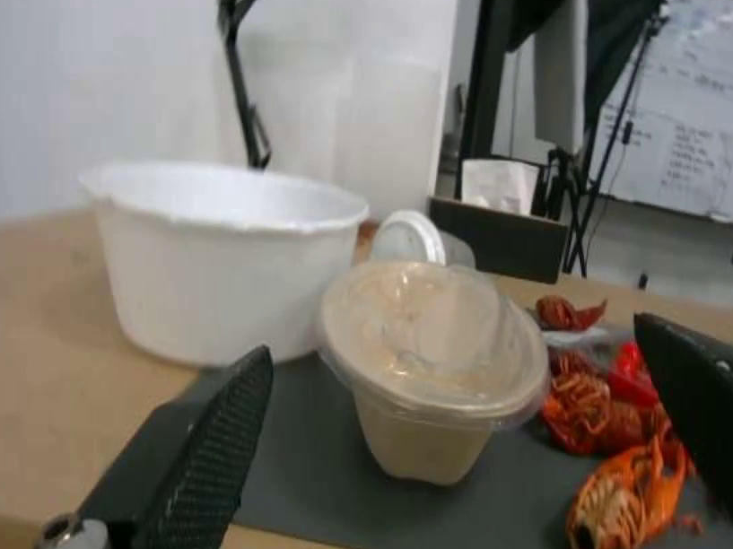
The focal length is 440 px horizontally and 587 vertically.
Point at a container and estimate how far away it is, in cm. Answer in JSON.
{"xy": [442, 321], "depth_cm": 34.2}
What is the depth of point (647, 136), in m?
2.437
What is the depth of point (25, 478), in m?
0.223
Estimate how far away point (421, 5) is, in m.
0.737
